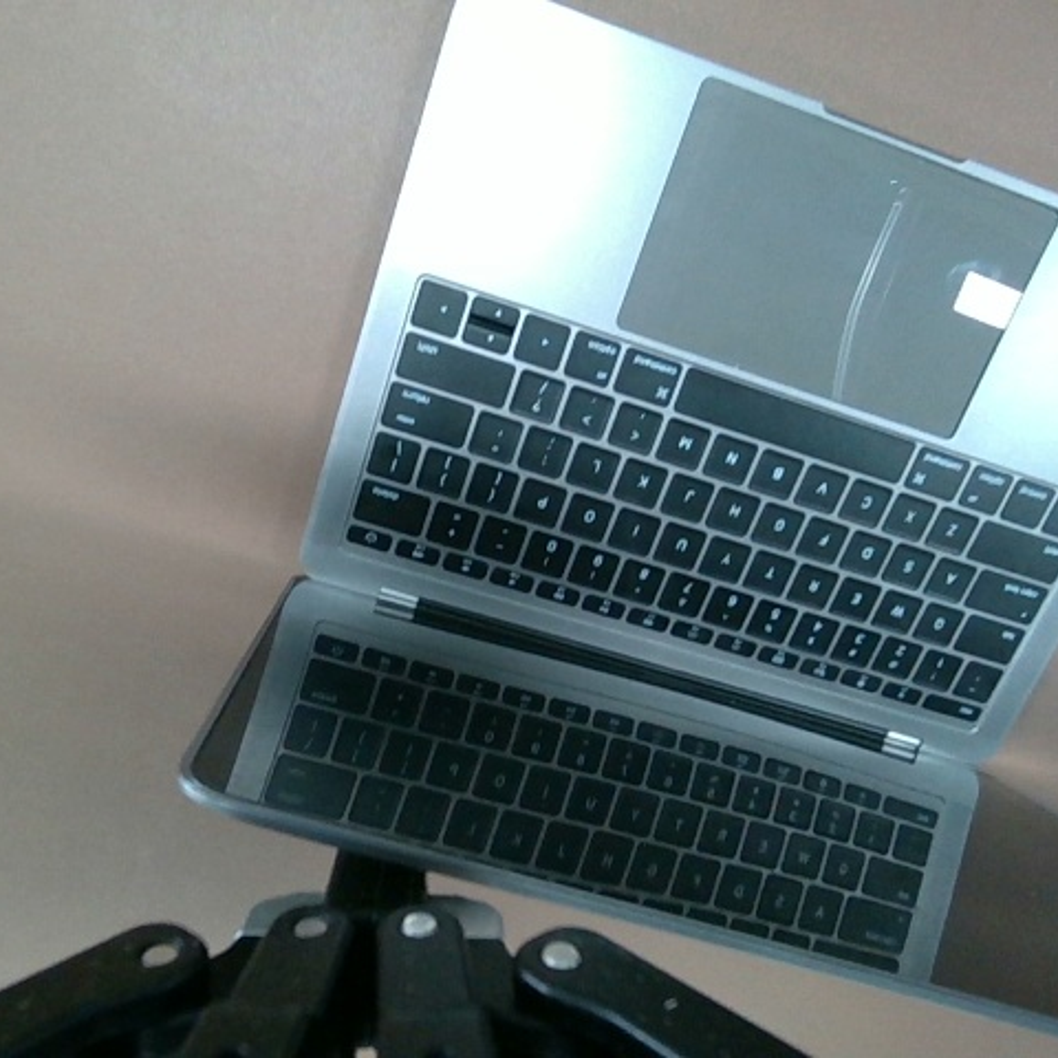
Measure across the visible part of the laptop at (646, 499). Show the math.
Physical span ≈ 30.0 cm
Endpoints: (347, 392), (1055, 646)
Apparent span = √((1055 - 347)² + (646 - 392)²) = 752 px
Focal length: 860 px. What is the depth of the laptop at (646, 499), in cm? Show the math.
Distance = focal length · physical span / apparent span = 860 · 30.0 / 752 = 34.3 cm
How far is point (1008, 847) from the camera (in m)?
0.31
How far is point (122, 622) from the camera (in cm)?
33.5
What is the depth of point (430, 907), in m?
0.12
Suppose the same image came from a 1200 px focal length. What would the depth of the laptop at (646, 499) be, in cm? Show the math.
Distance = focal length · physical span / apparent span = 1200 · 30.0 / 752 = 47.9 cm
